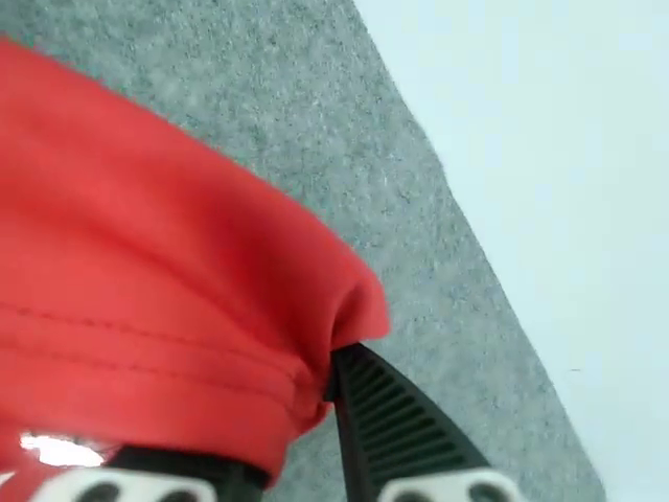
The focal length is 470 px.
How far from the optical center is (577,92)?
218mm

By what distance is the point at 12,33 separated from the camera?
0.144m

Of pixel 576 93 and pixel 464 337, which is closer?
pixel 576 93

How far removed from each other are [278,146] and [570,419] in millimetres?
330

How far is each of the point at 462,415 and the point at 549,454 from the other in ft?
0.407

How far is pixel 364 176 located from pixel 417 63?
0.215ft

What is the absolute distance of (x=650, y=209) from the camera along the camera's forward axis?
23.9 cm

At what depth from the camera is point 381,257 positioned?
0.829 feet

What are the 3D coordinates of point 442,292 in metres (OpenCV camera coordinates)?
(0.060, 0.025, 0.289)

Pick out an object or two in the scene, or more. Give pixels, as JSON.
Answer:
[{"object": "red shirt", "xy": [156, 293]}]

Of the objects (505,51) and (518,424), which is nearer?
(505,51)

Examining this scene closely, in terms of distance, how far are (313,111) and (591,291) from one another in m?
0.204

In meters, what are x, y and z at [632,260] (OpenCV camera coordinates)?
(0.161, 0.005, 0.264)

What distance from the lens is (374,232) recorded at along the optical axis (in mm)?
250

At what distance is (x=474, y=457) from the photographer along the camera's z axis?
0.269 feet

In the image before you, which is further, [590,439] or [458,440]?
[590,439]

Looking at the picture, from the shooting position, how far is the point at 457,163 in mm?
279

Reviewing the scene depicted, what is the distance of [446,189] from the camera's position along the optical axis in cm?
29.0
